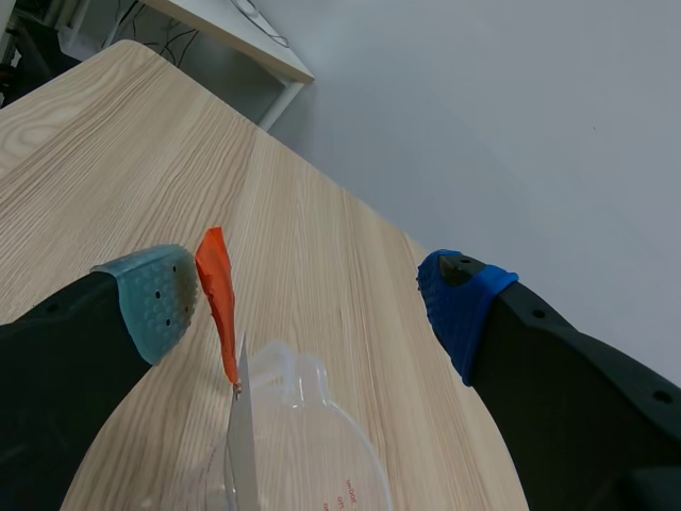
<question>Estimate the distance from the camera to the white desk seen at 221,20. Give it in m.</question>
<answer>Looks like 0.879 m.</answer>
